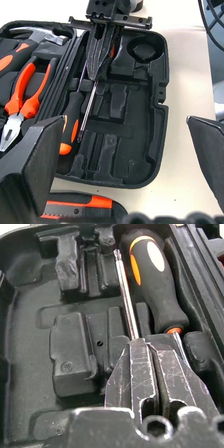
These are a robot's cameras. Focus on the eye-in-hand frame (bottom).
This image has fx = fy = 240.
point (112,296) camera distance = 16.9 cm
distance camera to the screwdriver at (158,289) = 14.3 cm
point (50,399) z distance from camera = 13.2 cm
point (200,355) depth = 11.7 cm
measured distance the screwdriver at (158,289) to point (112,296) = 3.8 cm
depth reading for point (96,370) = 12.0 cm
